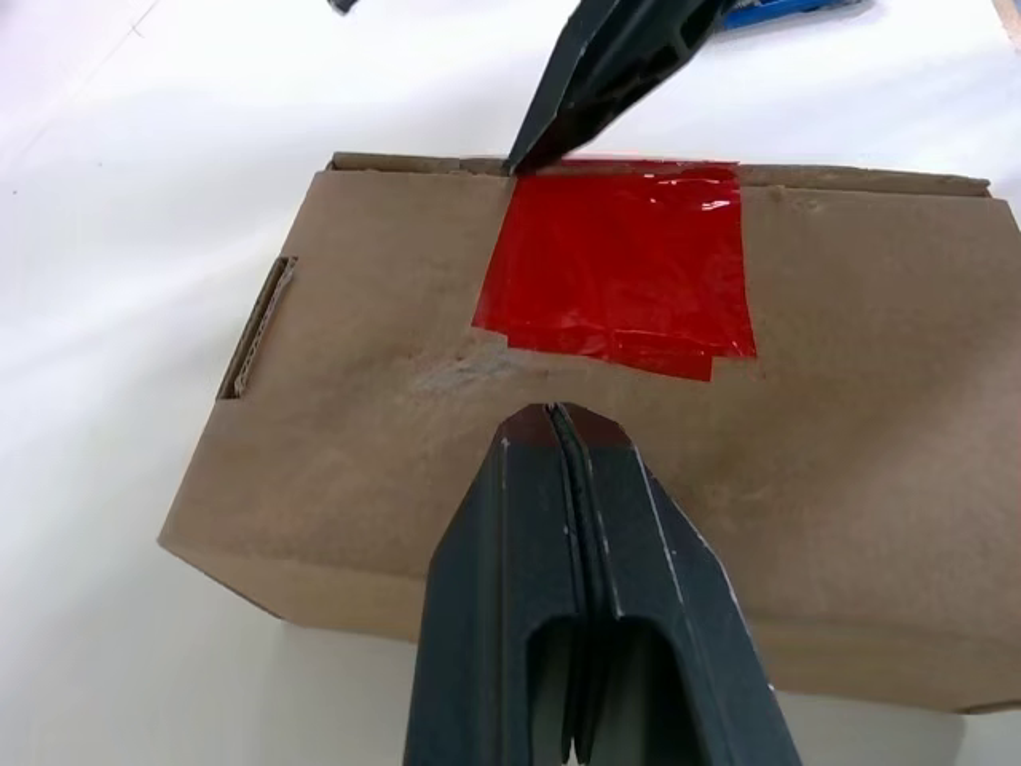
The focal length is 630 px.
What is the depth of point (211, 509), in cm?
10.1
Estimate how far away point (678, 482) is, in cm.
9.7
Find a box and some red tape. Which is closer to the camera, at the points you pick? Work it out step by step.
Box: at (846, 463), depth ≈ 9.6 cm
Red tape: at (618, 267), depth ≈ 12.4 cm
Comparison: 9.6 < 12.4
Answer: box
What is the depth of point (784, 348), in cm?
11.0
